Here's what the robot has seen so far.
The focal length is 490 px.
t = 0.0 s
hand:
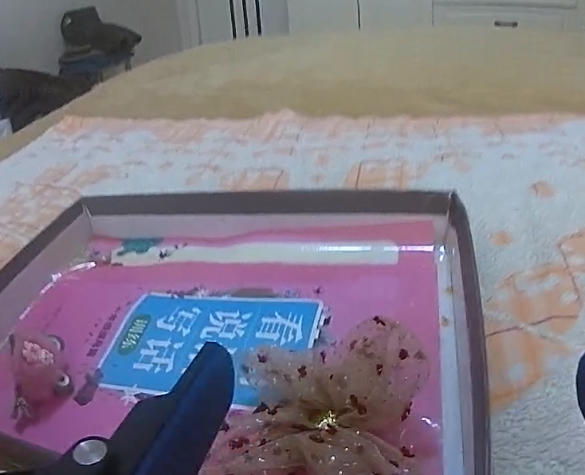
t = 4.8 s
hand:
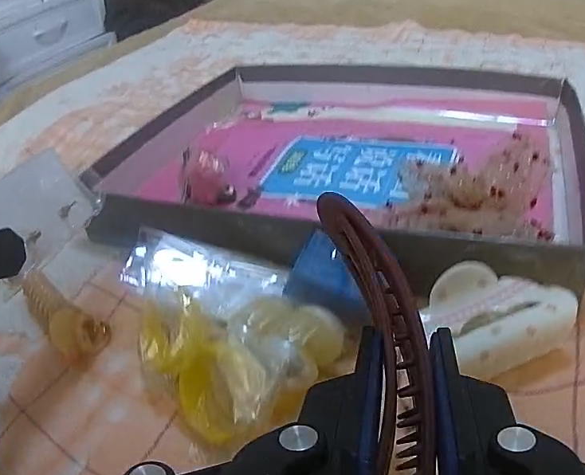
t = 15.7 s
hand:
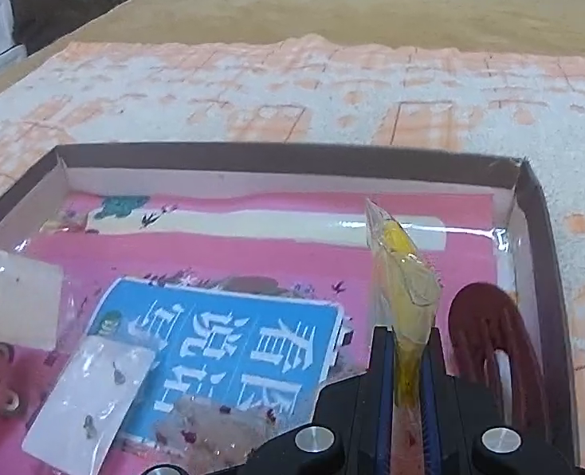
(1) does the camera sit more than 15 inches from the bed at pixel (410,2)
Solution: yes
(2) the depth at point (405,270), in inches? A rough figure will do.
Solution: about 5 inches
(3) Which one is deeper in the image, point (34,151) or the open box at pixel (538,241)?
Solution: point (34,151)
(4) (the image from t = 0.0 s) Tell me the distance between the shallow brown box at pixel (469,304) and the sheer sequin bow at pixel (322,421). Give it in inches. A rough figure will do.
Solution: about 4 inches
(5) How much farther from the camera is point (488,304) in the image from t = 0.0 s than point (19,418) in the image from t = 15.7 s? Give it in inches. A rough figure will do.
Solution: 3 inches
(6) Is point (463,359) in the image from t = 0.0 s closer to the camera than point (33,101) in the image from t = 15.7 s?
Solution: yes
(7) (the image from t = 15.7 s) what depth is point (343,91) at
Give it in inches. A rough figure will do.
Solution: about 15 inches
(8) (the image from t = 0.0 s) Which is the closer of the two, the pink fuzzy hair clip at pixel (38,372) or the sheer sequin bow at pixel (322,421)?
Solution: the sheer sequin bow
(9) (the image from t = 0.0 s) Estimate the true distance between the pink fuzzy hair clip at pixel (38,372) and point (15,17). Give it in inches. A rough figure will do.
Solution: about 89 inches
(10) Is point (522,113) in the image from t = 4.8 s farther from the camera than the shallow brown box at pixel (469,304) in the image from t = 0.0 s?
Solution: yes
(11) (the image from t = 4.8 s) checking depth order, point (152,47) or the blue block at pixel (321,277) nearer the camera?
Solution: the blue block at pixel (321,277)
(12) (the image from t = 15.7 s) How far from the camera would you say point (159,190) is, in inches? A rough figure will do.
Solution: about 12 inches
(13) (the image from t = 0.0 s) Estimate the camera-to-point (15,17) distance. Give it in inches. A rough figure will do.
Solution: about 73 inches
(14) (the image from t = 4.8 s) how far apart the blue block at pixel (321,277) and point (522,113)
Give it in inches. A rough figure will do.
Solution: about 10 inches
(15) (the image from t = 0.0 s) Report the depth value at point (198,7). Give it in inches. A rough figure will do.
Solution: about 124 inches
